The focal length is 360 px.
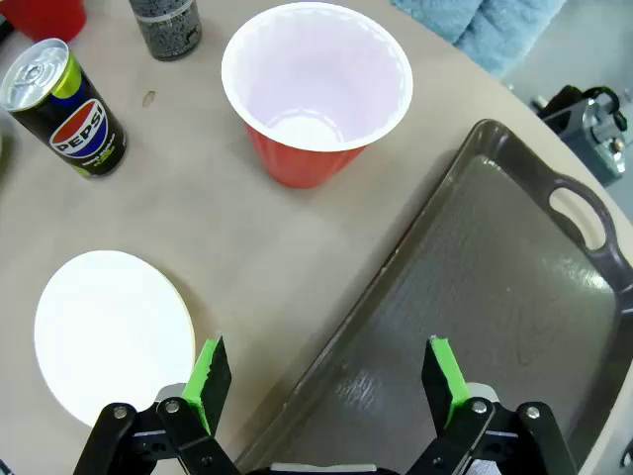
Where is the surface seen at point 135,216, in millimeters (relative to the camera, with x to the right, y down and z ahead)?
(-138, -21, 242)

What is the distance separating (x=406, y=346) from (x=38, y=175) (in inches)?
13.05

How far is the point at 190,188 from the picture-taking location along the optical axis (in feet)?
0.823

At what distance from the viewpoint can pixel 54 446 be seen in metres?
0.200

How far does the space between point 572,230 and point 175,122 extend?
1.206 feet

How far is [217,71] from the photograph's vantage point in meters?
0.269

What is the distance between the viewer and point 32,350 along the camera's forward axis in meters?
0.211

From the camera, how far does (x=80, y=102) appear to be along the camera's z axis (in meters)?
0.166

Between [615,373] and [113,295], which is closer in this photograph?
[113,295]

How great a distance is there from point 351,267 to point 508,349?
0.489 feet

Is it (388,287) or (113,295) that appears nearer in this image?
(113,295)

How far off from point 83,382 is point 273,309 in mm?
138

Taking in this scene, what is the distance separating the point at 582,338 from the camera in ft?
0.889

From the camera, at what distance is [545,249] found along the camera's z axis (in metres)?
0.279

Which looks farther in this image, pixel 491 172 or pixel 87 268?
pixel 491 172

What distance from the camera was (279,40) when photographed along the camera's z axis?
182 millimetres

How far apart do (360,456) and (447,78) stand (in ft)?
1.084

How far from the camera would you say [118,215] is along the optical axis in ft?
0.788

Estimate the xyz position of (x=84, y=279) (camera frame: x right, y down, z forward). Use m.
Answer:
(-0.144, 0.021, 0.184)

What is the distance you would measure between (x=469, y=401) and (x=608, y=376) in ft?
1.039

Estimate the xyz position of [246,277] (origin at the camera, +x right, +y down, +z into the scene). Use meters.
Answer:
(-0.052, 0.023, 0.246)
